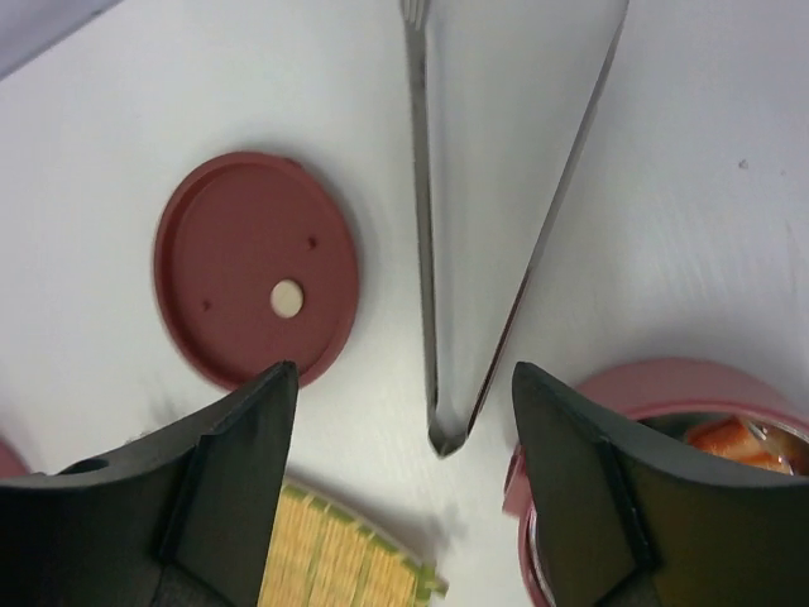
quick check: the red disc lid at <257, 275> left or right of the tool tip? Left.
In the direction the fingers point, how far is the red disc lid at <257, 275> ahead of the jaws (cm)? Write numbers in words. Thirteen centimetres.
